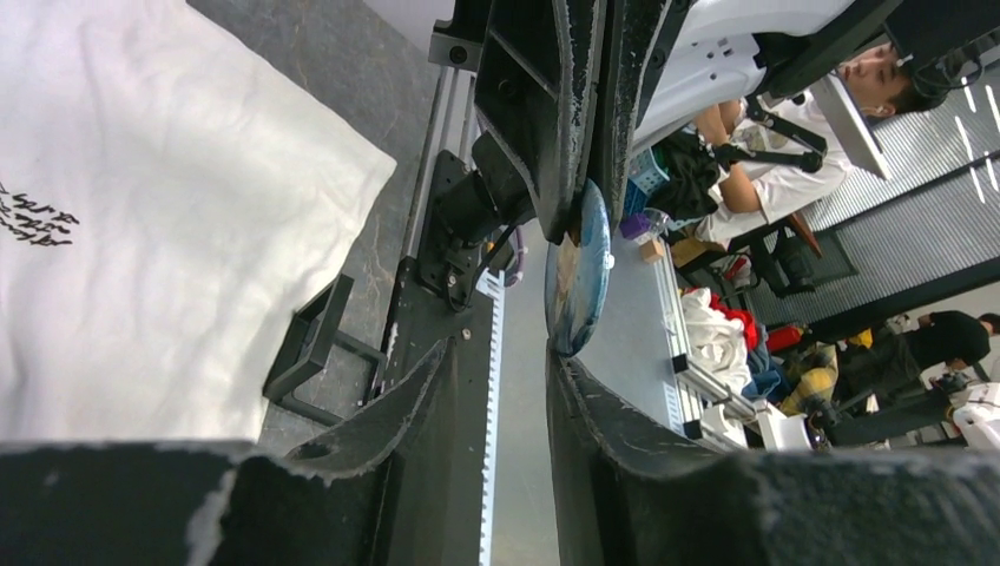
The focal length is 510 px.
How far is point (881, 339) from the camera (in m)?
4.056
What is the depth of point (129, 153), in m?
0.336
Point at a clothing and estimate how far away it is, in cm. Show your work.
Location: (949, 341)
Edge pixels: (944, 311), (949, 362)
Span in pixels = sqrt((949 - 944)**2 + (362 - 311)**2) = 51 px
Actual span ~ 37.4 cm
Depth = focal length * actual span / span in pixels = 510 * 37.4 / 51 = 374.0 cm
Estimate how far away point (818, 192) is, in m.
1.505
